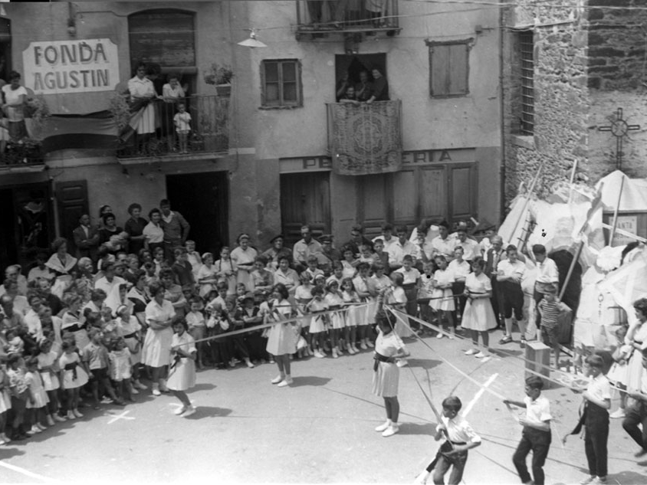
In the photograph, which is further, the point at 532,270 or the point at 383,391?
the point at 532,270

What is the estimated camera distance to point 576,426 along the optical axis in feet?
39.1

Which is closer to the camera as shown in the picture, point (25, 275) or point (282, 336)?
point (282, 336)

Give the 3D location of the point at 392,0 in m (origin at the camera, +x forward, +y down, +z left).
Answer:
(19.69, -4.68, -1.33)

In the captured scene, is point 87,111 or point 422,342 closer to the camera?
point 422,342

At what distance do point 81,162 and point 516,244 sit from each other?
8049mm

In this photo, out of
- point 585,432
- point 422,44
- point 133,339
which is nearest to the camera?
point 585,432

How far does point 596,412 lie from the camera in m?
11.3

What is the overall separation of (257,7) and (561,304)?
8.39 metres

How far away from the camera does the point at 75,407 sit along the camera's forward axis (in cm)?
1347

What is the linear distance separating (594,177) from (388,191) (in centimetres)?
456

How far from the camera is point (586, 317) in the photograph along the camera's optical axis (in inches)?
590

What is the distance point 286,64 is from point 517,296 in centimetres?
668

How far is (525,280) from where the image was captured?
16.4 m

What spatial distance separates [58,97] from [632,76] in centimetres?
1008

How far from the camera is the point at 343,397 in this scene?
14078 millimetres

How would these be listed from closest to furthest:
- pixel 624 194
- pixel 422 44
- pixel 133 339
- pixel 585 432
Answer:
1. pixel 585 432
2. pixel 133 339
3. pixel 624 194
4. pixel 422 44

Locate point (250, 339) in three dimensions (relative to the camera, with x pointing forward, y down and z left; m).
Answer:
(15.49, 1.47, 1.11)

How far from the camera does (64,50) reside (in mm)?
18238

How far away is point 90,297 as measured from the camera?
14612 mm

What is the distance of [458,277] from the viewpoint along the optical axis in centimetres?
1672

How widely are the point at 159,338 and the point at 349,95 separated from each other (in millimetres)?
7627

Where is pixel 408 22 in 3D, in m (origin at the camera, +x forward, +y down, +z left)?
(20.00, -4.32, -1.68)
